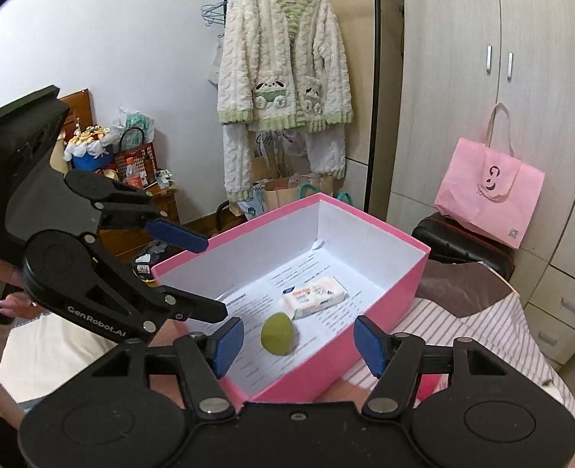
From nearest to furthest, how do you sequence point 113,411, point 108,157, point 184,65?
point 113,411, point 108,157, point 184,65

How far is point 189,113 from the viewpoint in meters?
1.419

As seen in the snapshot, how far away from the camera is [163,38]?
3.640 feet

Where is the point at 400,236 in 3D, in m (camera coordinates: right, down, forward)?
(0.152, 0.001, 0.366)

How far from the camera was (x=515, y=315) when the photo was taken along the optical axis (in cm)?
39.2

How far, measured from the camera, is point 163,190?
3.859 ft

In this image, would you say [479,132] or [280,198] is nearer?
[479,132]

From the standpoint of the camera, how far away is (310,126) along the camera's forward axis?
3.688 ft

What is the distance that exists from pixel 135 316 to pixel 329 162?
128.7 centimetres

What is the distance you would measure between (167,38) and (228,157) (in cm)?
80.6

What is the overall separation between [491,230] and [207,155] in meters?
1.478

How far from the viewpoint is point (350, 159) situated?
1.339 meters

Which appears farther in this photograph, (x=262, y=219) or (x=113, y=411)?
(x=262, y=219)

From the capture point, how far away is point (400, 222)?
1133mm

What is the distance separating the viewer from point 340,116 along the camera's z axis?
1100 mm

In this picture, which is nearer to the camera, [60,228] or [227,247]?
[60,228]

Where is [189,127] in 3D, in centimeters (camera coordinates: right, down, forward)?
(-54.7, -59.9, 145.7)

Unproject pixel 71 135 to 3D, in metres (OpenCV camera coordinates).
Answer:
(-1.047, -0.501, 1.030)

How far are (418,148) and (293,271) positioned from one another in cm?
77.2

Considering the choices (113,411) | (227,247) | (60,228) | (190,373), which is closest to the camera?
(113,411)

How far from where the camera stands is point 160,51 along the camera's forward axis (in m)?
1.142

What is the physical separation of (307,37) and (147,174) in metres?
0.918

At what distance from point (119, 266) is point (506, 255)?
96.1cm
